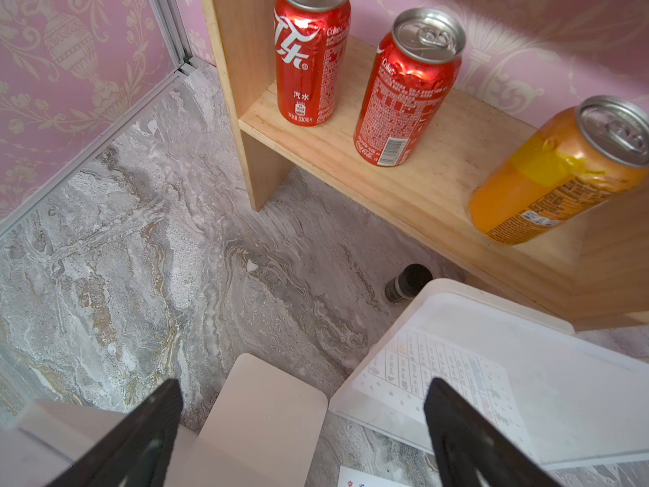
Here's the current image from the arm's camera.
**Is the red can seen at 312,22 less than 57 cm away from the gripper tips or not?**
Yes

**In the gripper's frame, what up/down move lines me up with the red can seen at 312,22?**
Up by 13.3 cm

